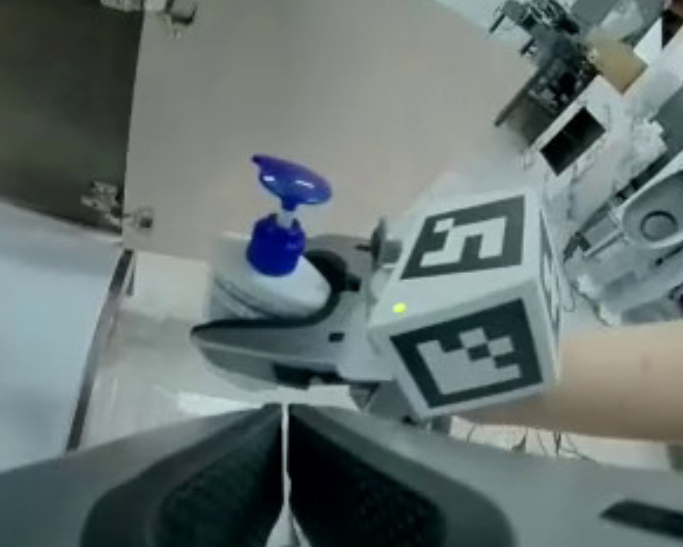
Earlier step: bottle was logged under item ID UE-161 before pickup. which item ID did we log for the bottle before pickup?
The bottle was logged as UE-161.

From where the camera sits, does the bottle near [273, 257] lie nearer than the spot at [179, 226]? Answer yes or no.
yes

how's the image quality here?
Soft and slightly blurry, low detail

How far into the scene is the spot at [592, 278], counting from the camera? Reply in plain English.
The z-distance from the camera to the spot at [592, 278] is 200.5cm.

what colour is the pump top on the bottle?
Dark blue

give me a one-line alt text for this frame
A gripper with a marker cube on it holds a pump bottle beside an open cabinet, seen from another gripper's camera.

Which is the more faraway one, the cabinet door near [303, 73] or the spot at [102, 407]? Reply in plain English.
Comparing how far the cabinet door near [303, 73] and the spot at [102, 407] are from the camera, the farther is the spot at [102, 407].

